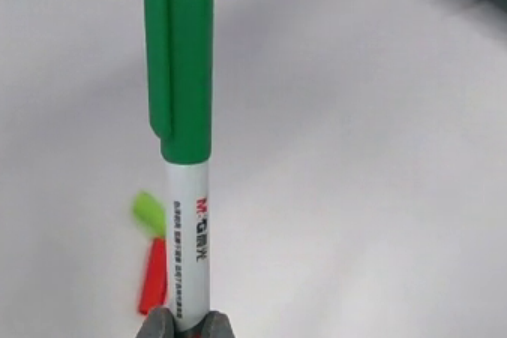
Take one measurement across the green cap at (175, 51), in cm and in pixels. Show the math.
True size ≈ 1.2 cm
Edges: (147, 51), (212, 51)
Apparent size = 212 - 147 = 65 px
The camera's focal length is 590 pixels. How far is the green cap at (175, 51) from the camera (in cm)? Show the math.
Distance from the camera = focal length * true size / apparent size = 590 * 1.2 / 65 = 10.9 cm
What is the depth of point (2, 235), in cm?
30.0
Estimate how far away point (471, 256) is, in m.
0.394
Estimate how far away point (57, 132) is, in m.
0.333
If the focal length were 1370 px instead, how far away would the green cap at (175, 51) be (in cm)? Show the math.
Distance from the camera = focal length * true size / apparent size = 1370 * 1.2 / 65 = 25.3 cm
